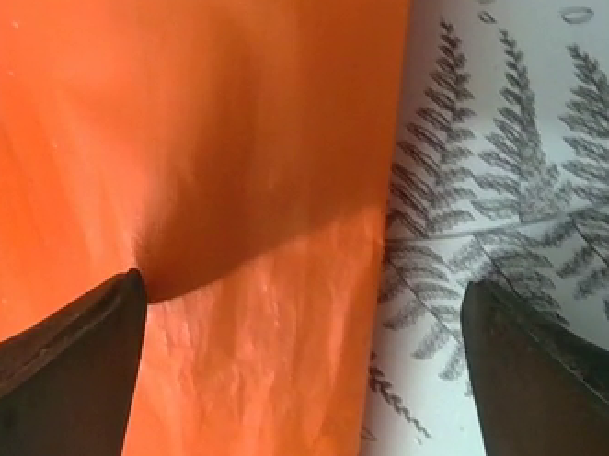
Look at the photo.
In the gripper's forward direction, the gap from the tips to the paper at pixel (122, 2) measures 7 cm.
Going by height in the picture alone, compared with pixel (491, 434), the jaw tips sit higher.
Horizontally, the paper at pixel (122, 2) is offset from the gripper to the left.
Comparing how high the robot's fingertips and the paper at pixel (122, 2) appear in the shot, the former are lower.
